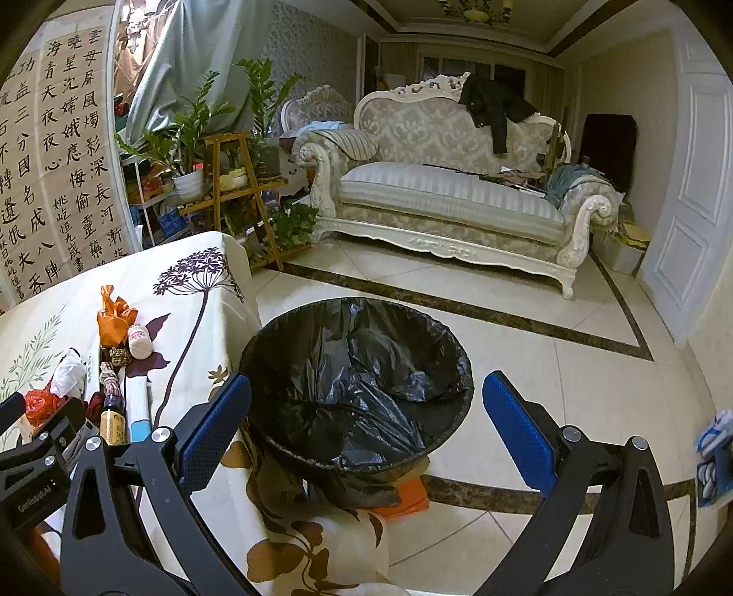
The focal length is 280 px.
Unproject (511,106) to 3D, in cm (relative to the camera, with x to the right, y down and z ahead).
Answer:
(101.5, -133.6, 147.3)

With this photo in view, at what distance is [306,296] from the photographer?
1329 millimetres

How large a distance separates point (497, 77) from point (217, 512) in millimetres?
5926

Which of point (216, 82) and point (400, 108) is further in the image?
point (400, 108)

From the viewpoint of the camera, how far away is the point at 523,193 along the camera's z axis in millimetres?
1249

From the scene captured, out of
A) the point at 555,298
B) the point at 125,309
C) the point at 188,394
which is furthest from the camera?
the point at 555,298

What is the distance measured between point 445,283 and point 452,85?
1510 mm

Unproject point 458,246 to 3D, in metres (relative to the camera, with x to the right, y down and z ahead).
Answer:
(0.491, -0.266, 1.463)

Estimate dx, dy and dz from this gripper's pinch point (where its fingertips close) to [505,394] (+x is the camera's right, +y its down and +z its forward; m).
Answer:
(0.048, -0.001, -0.041)

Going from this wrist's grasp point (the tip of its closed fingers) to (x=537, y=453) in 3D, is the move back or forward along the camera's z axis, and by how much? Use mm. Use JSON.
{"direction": "back", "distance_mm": 67}

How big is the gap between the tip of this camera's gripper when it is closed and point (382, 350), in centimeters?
28.4

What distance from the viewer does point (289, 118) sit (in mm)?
2519

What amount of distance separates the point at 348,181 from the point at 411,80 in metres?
4.536

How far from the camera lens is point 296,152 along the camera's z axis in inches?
58.65

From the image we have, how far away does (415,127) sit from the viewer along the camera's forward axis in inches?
68.03

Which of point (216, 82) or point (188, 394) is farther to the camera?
point (216, 82)

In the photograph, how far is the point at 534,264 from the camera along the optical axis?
1.348 metres

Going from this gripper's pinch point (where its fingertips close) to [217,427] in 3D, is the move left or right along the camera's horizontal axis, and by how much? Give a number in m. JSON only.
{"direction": "left", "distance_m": 0.051}

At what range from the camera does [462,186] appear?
1321 mm

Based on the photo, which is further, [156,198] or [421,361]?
[156,198]

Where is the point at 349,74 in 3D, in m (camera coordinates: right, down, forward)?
(-0.286, -3.523, 3.495)

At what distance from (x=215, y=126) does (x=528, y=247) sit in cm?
179.8

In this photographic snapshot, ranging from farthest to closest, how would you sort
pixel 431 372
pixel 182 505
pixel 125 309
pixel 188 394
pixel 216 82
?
pixel 216 82, pixel 431 372, pixel 125 309, pixel 188 394, pixel 182 505

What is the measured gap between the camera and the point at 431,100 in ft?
5.438

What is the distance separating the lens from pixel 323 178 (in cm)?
151.5

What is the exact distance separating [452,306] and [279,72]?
3006 millimetres

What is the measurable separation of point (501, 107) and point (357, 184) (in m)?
1.189
